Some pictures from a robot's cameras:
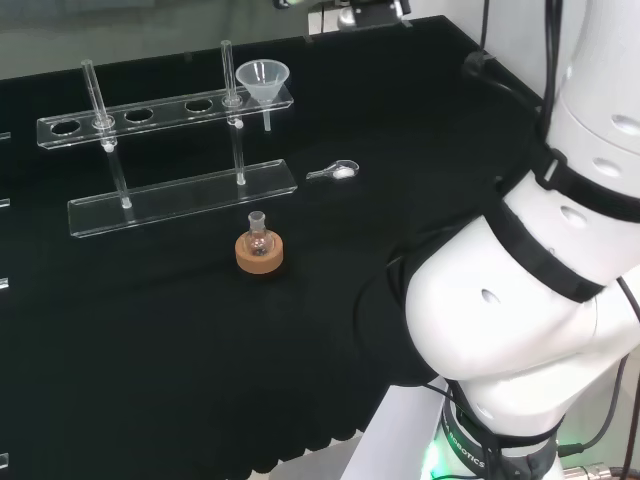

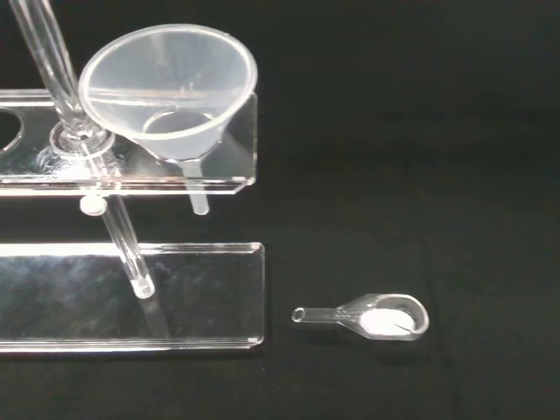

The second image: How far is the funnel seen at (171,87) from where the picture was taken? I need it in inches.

12.4 inches

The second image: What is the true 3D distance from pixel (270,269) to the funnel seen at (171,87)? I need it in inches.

8.0 inches

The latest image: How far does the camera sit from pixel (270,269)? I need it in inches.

18.4 inches

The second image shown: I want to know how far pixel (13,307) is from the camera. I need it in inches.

17.4 inches

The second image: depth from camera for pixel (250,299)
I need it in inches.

17.6 inches

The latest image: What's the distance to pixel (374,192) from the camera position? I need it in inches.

20.6 inches

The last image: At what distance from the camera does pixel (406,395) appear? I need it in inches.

15.8 inches

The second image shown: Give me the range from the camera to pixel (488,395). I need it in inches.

15.9 inches

